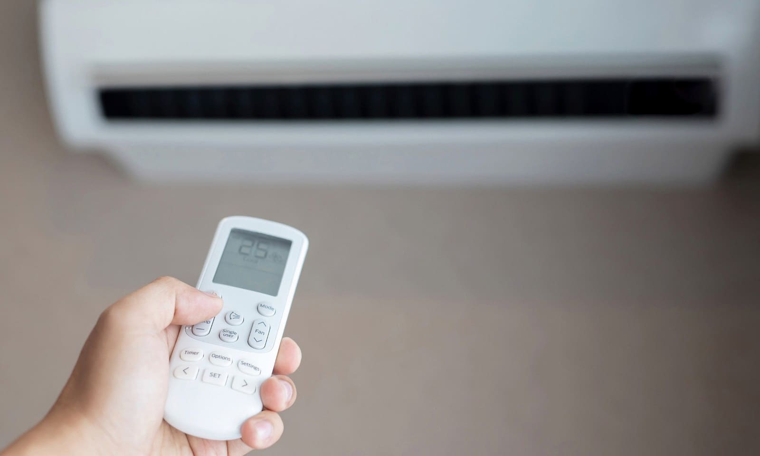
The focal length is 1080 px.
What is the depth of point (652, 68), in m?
0.92
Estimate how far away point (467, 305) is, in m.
1.03
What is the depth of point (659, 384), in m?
0.96
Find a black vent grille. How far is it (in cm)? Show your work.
Location: (413, 101)
Edge pixels: (103, 106), (714, 97)
Size in the image = √((714 - 103)² + (106 - 97)²) = 611 px
Actual size ≈ 56.3 cm
Depth = focal length · actual size / size in the image = 1080 · 56.3 / 611 = 99.5 cm
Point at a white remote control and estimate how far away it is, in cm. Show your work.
Location: (237, 330)
Edge pixels: (197, 435), (272, 223)
Size in the image = √((272 - 197)² + (435 - 223)²) = 225 px
Actual size ≈ 15.6 cm
Depth = focal length · actual size / size in the image = 1080 · 15.6 / 225 = 74.9 cm
